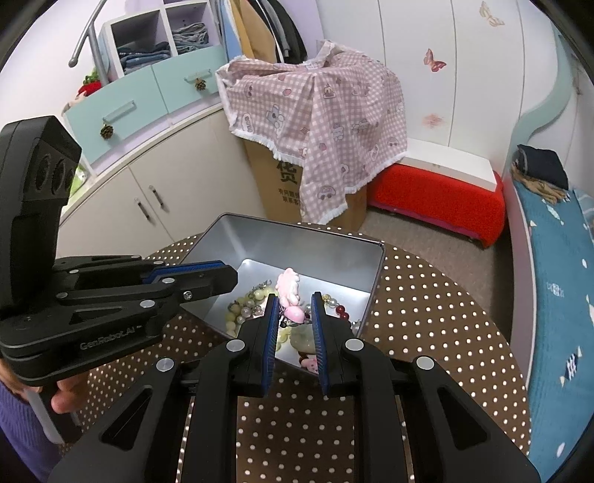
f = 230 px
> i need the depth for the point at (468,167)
840 millimeters
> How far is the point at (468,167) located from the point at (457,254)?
457 millimeters
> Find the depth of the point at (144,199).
686 millimeters
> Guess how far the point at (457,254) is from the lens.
991 millimeters
